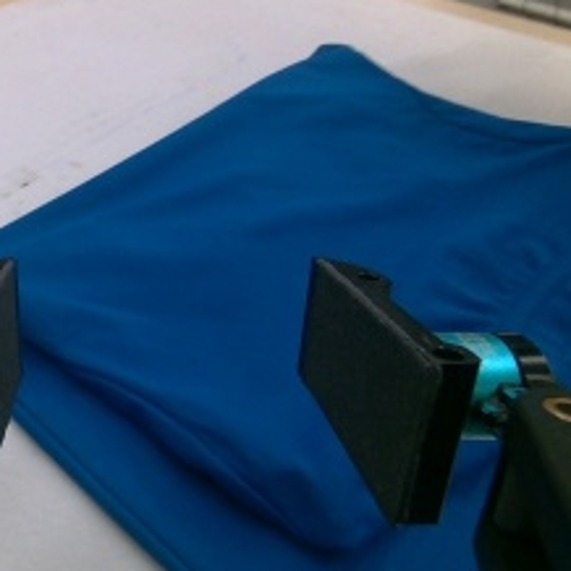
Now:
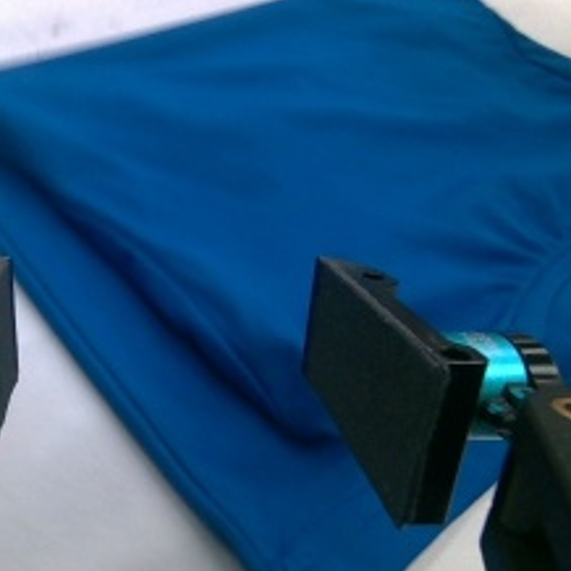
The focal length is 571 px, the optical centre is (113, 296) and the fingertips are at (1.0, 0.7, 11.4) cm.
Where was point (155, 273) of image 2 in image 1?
[164, 420]
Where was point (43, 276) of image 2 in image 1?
[54, 429]
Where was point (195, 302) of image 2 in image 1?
[201, 439]
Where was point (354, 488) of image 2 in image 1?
out of view
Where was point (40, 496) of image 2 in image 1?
out of view
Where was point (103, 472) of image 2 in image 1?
out of view
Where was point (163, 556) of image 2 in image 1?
out of view
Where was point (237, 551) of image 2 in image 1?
out of view
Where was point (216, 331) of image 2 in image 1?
[227, 467]
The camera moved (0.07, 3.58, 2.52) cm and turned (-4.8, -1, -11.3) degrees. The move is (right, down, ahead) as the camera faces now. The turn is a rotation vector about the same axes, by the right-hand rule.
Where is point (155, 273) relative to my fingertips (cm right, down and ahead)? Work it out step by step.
In image 1: (164, 420)
Lens distortion: small
Without the rotation = (164, 420) rotated by (4.8, 1, 11.3) degrees = (153, 380)
Parallax in y = 380 - 273 = 107 px
Pixels from centre = 380 - 296 = 84 px
Depth = (focal length * move down - pixels from centre * move ahead) / parallax = (571 * 3.58 - 84 * 2.52) / 107 = (2044.18 - 211.68) / 107 = 1832.5 / 107 = 17.1 cm
Right of the camera = (x - centre x) * depth / focal length = (155 - 113) * 17.1 / 571 = 1.3 cm
Down from the camera = (y - centre y) * depth / focal length = (273 - 296) * 17.1 / 571 = -0.7 cm
Offset = (right, down, depth) - fingertips = (1.3, -0.7, 17.1) - (1.0, 0.7, 11.4) = (0.3, -1.4, 5.7) cm
Between the fingers? no
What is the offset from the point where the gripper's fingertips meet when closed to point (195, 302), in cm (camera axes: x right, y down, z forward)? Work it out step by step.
In image 1: (201, 439)
Lens distortion: small
Without the rotation = (201, 439) rotated by (4.8, 1, 11.3) degrees = (185, 405)
Parallax in y = 405 - 302 = 103 px
Pixels from centre = 405 - 296 = 109 px
Depth = (focal length * move down - pixels from centre * move ahead) / parallax = (571 * 3.58 - 109 * 2.52) / 103 = (2044.18 - 274.68) / 103 = 1769.5 / 103 = 17.2 cm
Right of the camera = (x - centre x) * depth / focal length = (195 - 113) * 17.2 / 571 = 2.5 cm
Down from the camera = (y - centre y) * depth / focal length = (302 - 296) * 17.2 / 571 = 0.2 cm
Offset = (right, down, depth) - fingertips = (2.5, 0.2, 17.2) - (1.0, 0.7, 11.4) = (1.5, -0.5, 5.8) cm
Between the fingers? no
